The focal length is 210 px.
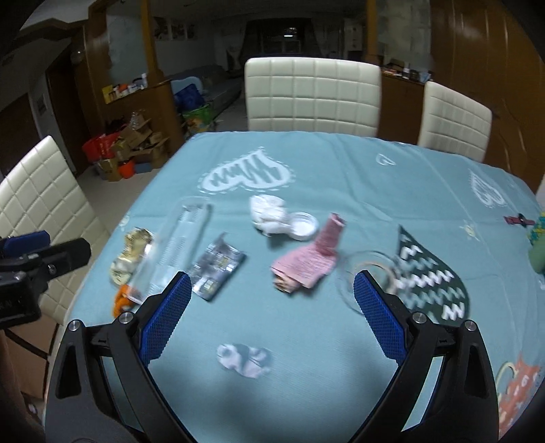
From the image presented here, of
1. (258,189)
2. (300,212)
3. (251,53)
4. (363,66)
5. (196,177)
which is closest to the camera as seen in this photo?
(300,212)

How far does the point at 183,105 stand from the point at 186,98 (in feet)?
0.321

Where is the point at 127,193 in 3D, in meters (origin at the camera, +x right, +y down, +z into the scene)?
(-1.441, -0.253, 1.724)

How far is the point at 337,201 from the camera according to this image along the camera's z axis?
307 mm

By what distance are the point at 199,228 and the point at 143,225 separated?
104 millimetres

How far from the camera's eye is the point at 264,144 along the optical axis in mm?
455

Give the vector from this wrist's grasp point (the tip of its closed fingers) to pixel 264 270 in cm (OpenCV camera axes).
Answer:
(-0.9, 2.1, 10.3)

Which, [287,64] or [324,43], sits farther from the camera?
[324,43]

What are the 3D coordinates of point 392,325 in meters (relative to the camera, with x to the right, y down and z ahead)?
(0.048, 0.043, 0.066)

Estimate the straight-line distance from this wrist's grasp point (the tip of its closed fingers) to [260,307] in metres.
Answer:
0.090

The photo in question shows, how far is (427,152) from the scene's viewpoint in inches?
17.08

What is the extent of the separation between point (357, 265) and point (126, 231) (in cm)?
34.4

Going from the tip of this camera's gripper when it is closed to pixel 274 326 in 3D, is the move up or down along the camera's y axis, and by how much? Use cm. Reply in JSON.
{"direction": "down", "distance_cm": 6.8}

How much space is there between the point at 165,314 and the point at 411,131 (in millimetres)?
2251

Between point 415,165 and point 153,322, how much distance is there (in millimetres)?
516

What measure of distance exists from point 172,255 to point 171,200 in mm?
121

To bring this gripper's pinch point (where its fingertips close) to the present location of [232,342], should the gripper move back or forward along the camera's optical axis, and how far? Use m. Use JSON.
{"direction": "forward", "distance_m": 0.045}

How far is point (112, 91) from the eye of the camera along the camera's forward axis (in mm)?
1570

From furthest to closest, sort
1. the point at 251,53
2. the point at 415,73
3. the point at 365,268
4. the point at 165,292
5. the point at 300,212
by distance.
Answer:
the point at 251,53
the point at 415,73
the point at 300,212
the point at 365,268
the point at 165,292

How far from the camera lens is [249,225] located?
0.923ft

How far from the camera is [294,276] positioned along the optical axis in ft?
0.665

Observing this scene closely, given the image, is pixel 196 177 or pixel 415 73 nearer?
pixel 196 177

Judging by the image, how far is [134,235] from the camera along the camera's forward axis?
233 millimetres

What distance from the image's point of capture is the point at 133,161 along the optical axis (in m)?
1.890

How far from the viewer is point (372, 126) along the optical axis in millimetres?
535

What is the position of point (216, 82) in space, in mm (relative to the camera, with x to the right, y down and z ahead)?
(-1260, -3069, 3883)
